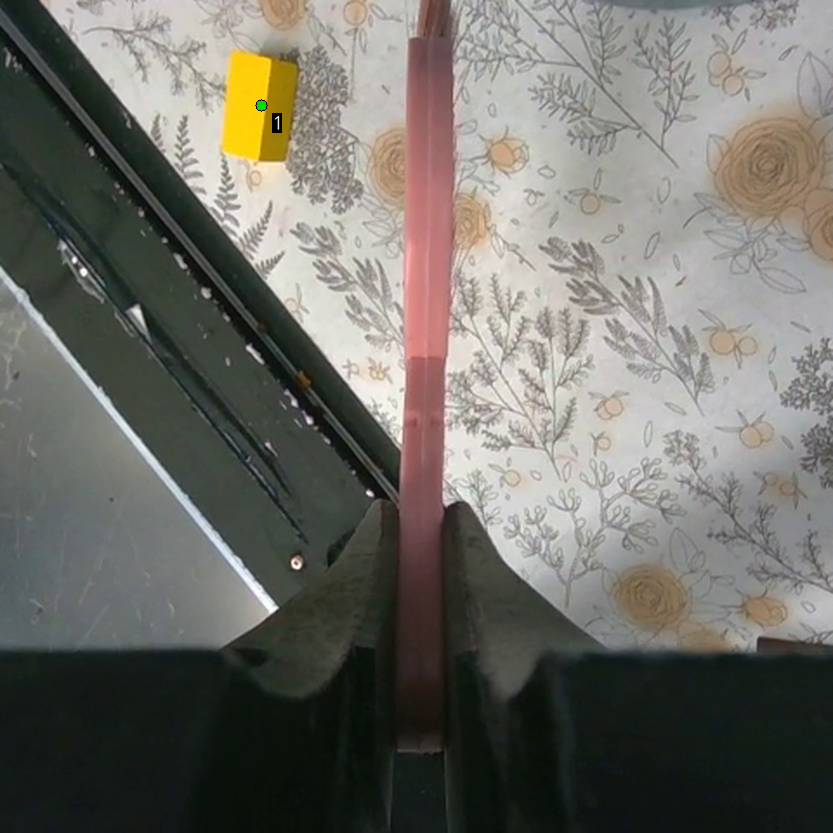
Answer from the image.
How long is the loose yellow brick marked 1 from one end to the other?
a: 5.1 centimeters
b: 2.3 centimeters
a

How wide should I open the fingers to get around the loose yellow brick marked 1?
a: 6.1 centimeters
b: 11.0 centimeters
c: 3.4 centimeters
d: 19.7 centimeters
c

